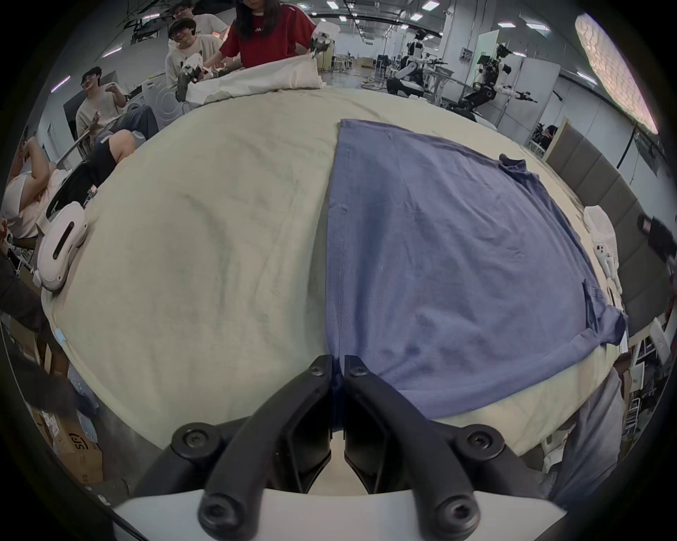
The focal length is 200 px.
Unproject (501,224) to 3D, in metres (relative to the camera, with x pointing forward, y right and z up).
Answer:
(0.221, 0.234, 0.067)

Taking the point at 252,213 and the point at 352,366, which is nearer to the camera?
the point at 352,366

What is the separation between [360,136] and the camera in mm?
306

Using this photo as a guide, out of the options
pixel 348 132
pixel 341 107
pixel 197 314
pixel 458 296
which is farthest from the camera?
pixel 341 107

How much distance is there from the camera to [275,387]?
11.8 centimetres

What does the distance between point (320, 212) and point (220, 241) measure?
4.15 inches

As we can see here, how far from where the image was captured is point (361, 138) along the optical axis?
301mm

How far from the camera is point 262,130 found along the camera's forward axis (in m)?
0.32

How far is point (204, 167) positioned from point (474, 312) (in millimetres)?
407

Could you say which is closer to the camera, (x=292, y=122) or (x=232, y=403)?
(x=232, y=403)

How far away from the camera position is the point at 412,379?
0.13 metres

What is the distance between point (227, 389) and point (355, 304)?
116 mm

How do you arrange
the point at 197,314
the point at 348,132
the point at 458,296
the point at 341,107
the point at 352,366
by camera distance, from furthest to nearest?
the point at 341,107 → the point at 348,132 → the point at 458,296 → the point at 197,314 → the point at 352,366

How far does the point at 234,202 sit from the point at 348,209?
131 millimetres

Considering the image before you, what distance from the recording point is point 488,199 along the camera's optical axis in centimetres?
25.0

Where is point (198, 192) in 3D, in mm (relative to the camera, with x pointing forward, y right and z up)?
(211, -187, 105)

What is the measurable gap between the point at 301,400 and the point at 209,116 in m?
0.77

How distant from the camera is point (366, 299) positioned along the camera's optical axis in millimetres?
152

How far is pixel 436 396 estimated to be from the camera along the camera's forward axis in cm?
12.4

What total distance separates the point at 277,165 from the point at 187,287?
194mm

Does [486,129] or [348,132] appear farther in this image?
[486,129]

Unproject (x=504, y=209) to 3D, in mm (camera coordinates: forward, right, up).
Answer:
(245, 271, 102)

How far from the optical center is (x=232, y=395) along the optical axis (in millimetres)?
111
